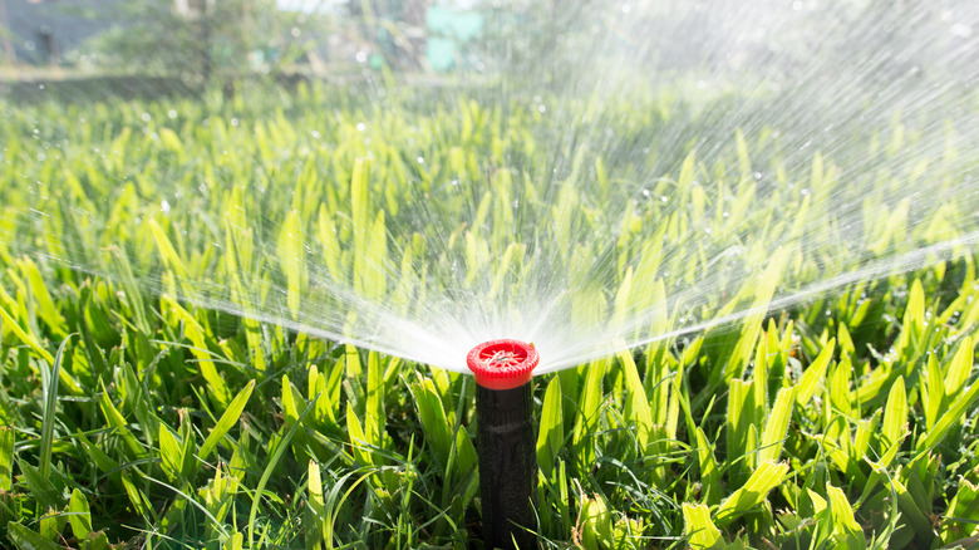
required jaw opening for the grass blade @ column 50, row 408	0.5 cm
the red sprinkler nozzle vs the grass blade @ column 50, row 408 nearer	The red sprinkler nozzle
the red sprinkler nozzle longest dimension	2.3 cm
